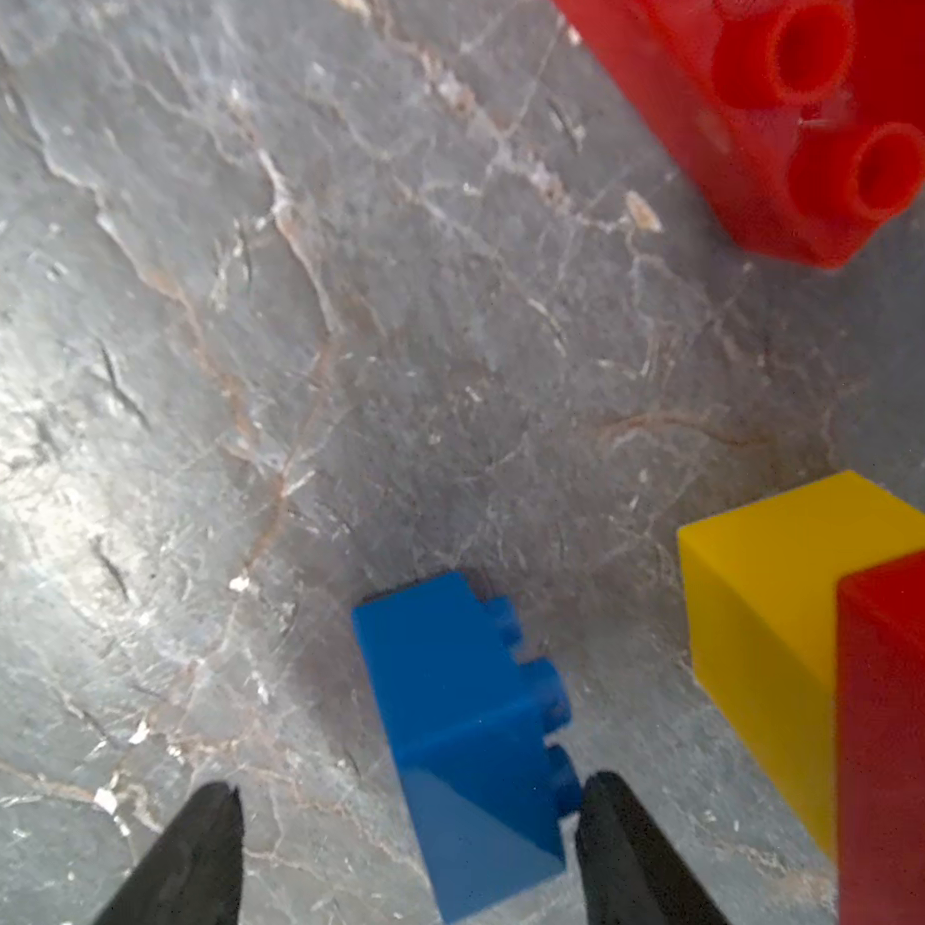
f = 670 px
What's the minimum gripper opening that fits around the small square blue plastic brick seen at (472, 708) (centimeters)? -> 2.6 cm
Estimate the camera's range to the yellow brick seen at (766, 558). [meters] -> 0.103 m
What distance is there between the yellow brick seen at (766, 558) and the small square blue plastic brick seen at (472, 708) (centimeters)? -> 5.1 cm
